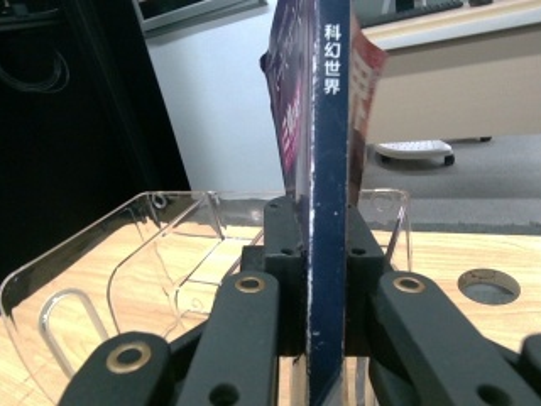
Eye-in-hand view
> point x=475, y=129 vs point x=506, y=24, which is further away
point x=475, y=129
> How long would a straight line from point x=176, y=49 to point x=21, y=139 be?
72 cm
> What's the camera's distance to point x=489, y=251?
37 cm
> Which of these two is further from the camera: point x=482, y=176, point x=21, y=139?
point x=482, y=176
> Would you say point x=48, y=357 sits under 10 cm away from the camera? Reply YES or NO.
NO
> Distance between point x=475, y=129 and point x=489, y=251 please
112 cm
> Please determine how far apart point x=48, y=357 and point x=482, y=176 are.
185 cm
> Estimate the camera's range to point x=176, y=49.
162 cm
